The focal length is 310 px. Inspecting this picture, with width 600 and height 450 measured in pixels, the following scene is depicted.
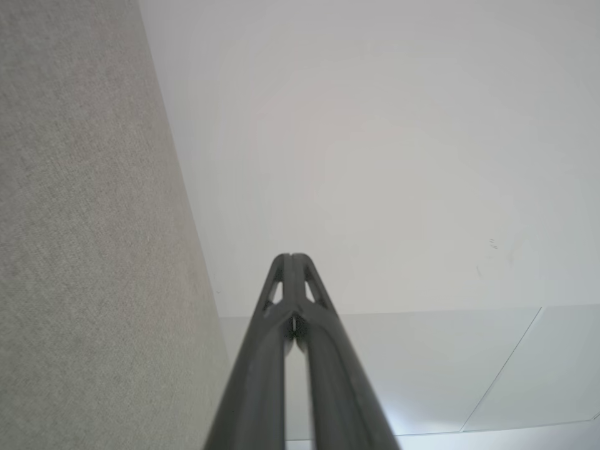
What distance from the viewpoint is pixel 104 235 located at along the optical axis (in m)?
0.209

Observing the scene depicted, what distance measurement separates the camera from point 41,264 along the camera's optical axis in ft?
0.518

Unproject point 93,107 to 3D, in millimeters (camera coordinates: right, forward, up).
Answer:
(-144, 200, 82)

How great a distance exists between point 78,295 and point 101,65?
16.3 cm

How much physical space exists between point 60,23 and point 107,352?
0.718 ft

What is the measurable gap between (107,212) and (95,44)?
0.398 feet

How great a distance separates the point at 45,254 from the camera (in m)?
0.160

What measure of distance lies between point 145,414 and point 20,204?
0.212m

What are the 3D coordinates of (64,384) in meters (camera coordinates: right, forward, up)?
(-0.142, 0.174, -0.096)

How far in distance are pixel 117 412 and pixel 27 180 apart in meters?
0.181

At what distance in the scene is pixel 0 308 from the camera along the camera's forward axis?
13.5 cm

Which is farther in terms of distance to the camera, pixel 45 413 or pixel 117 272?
pixel 117 272

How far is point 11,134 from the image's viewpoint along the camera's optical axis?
139 millimetres

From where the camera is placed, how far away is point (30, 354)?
15.2 cm

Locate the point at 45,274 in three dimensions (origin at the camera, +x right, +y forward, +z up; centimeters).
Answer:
(-14.1, 16.0, -2.8)

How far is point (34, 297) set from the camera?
0.154 m

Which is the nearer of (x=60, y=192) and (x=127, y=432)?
(x=60, y=192)

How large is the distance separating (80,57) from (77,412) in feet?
0.756

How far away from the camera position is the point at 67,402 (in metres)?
0.176

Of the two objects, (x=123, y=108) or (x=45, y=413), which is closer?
(x=45, y=413)

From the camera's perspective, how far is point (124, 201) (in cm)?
23.3
